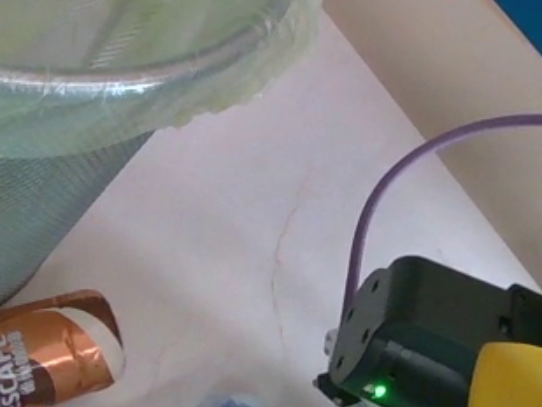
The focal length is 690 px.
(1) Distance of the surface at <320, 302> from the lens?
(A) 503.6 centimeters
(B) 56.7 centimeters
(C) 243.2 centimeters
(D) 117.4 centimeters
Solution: (B)
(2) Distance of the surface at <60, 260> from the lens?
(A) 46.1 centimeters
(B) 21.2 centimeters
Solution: (A)
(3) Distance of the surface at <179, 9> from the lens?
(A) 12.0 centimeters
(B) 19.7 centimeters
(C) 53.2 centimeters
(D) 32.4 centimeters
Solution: (D)
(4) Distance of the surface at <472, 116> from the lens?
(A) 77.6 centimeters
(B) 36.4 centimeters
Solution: (A)
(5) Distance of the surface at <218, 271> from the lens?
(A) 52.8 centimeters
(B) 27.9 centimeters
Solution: (A)
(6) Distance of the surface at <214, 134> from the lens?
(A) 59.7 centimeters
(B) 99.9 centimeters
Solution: (A)
